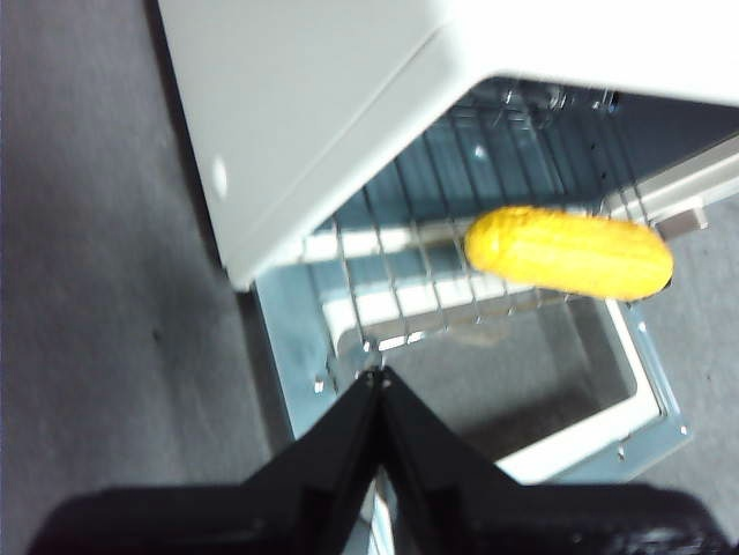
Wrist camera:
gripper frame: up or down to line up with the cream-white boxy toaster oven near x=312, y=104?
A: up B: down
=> A
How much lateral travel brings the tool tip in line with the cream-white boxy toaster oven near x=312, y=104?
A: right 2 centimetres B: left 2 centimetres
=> B
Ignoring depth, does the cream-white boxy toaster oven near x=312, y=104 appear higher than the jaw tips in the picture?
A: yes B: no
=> A
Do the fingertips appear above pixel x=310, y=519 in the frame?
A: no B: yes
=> B
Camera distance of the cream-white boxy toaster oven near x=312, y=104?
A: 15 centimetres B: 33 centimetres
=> A
